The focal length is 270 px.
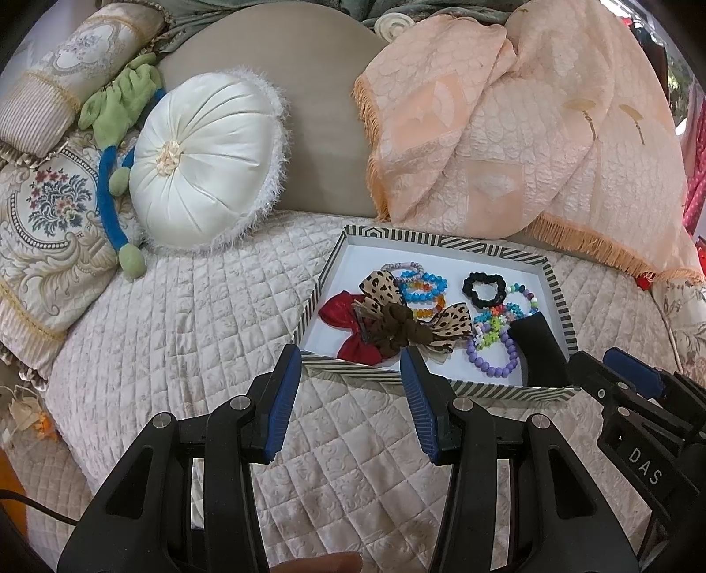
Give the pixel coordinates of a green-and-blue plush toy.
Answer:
[109,180]

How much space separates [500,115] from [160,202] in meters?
0.61

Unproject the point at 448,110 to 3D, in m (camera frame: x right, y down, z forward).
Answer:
(0.152, -0.275, 0.335)

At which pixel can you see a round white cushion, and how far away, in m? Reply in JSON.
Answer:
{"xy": [208, 159], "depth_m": 0.371}

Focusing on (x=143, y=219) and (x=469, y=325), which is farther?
(x=143, y=219)

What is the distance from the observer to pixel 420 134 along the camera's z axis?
0.36 m

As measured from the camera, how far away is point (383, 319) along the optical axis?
0.876 feet

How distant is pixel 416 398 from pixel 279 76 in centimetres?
56.3

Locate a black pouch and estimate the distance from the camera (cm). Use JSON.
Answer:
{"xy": [541, 353], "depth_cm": 23.7}

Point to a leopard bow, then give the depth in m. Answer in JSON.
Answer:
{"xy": [450, 329], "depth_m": 0.293}

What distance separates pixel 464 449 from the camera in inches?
2.27

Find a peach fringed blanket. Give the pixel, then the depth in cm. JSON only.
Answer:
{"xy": [521, 124], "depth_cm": 31.7}

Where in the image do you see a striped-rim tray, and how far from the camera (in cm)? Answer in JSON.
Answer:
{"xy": [446, 241], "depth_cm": 38.4}

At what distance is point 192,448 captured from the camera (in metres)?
0.06

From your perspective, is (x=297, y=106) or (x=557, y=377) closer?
(x=557, y=377)

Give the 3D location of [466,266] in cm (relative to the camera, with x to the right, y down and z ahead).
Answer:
(17.7, -3.5, 38.6)

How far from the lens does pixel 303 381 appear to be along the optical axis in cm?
27.6

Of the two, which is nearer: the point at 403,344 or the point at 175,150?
the point at 403,344

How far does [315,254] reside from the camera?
43.0 cm

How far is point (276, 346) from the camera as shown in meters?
0.31

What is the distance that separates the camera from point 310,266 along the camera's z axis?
1.345 ft

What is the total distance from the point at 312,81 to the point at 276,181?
21.4cm

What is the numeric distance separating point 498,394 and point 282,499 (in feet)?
0.75
